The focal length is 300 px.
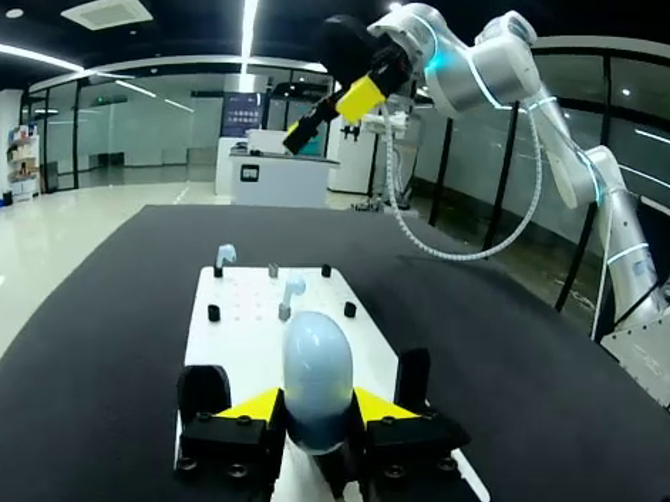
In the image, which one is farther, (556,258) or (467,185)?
(467,185)

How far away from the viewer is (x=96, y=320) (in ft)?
0.662

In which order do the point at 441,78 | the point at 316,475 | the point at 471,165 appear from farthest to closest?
the point at 471,165, the point at 441,78, the point at 316,475

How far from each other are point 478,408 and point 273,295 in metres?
0.209

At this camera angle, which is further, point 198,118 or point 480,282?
point 198,118

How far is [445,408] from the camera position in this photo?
6.99 inches

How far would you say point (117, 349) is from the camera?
0.178 meters

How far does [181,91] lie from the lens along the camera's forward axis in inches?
156.10

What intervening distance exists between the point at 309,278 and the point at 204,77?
5144mm

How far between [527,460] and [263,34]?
4984 millimetres

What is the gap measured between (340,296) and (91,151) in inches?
223.54

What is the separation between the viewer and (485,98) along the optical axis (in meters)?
0.349

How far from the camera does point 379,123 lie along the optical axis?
289.2 centimetres

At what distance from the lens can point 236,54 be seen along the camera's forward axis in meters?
4.023

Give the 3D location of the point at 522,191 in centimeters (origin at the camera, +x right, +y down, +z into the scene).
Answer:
(173.8, -59.1, 235.9)

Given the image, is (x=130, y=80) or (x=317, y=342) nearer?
(x=317, y=342)

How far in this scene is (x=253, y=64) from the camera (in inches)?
166.08

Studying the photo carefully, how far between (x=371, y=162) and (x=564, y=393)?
4531mm

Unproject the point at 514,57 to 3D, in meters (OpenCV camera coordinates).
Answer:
(0.236, -0.262, 0.282)

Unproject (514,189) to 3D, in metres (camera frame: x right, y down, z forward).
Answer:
(1.697, -0.614, 2.448)

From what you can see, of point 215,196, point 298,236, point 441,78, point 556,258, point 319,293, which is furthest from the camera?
point 215,196

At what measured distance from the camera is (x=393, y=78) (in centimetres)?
23.6

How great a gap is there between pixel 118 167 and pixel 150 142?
0.699 m
